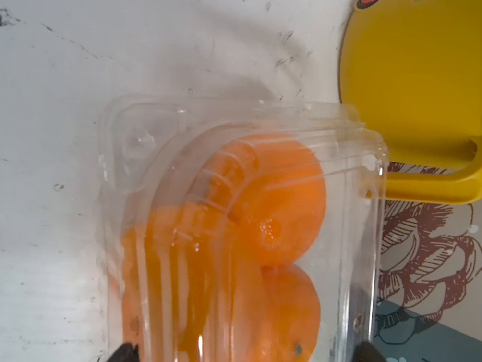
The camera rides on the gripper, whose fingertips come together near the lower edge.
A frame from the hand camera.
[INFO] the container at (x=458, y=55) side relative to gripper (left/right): Right.
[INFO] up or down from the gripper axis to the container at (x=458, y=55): Up.
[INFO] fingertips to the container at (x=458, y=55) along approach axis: 0.157 m.
